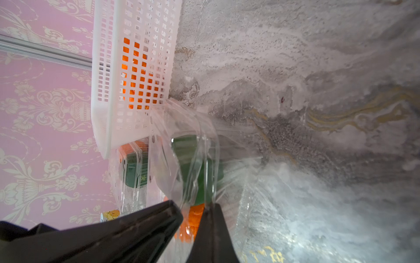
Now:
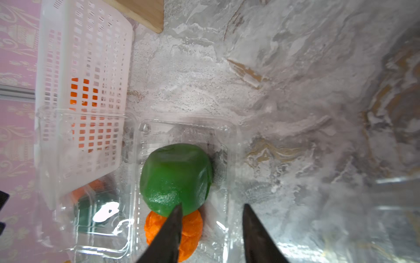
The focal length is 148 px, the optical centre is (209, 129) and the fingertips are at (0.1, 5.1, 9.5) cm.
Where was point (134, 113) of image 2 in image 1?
[181, 73]
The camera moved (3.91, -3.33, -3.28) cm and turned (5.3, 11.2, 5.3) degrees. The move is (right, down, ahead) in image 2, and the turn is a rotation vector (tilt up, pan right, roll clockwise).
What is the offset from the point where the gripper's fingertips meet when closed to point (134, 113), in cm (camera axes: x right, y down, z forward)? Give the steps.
In image 1: (181, 73)
Lens distortion: small, but non-square pixels can throw off triangulation
Estimated depth ≈ 28.9 cm
Right of the camera ≈ -14.7 cm
Down from the camera ≈ -2.8 cm
From the fingertips = (right, down, depth) - fingertips = (-14.7, -2.8, 28.9) - (0.1, 5.1, 9.5) = (-14.8, -7.9, 19.4) cm
Between the fingers? no
